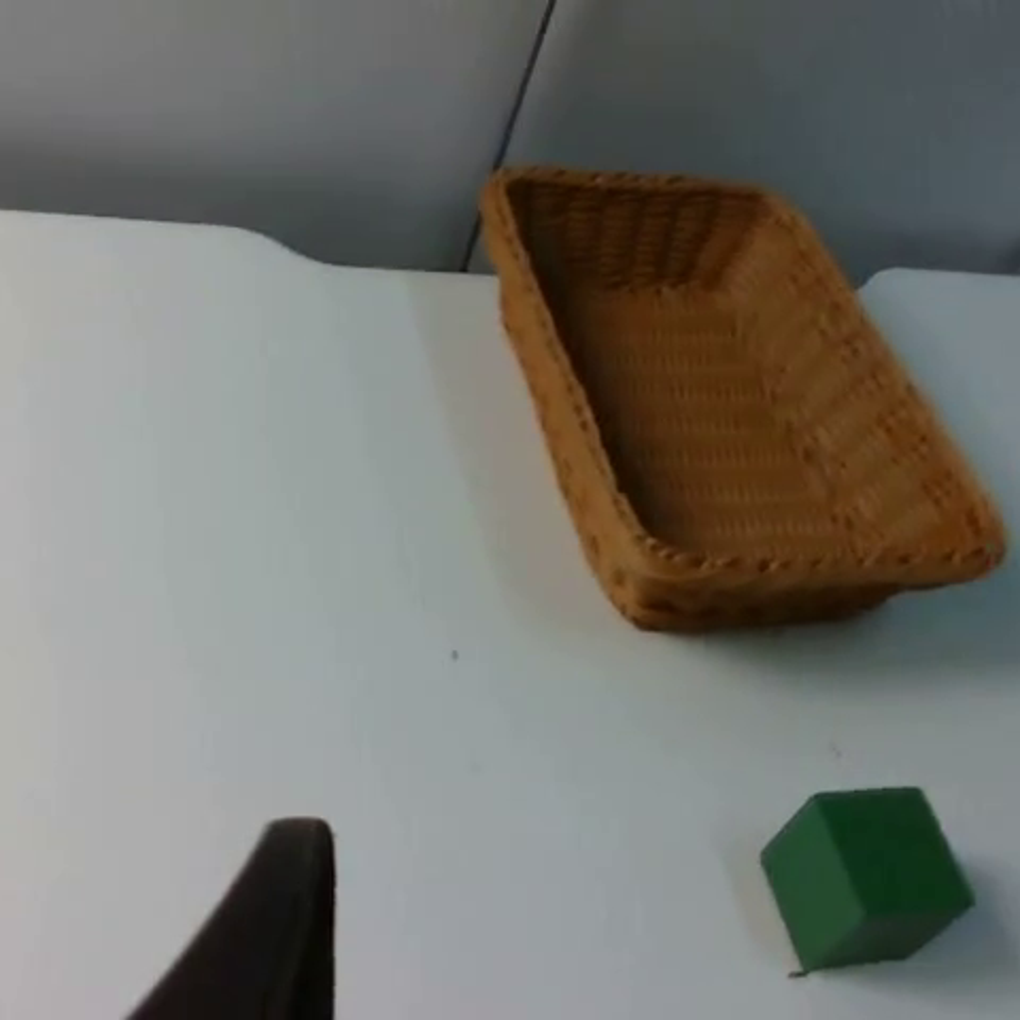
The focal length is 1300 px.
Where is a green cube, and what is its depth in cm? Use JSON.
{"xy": [863, 874], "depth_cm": 48.3}
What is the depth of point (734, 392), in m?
0.738
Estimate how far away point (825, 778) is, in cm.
57.5
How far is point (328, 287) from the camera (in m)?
0.730
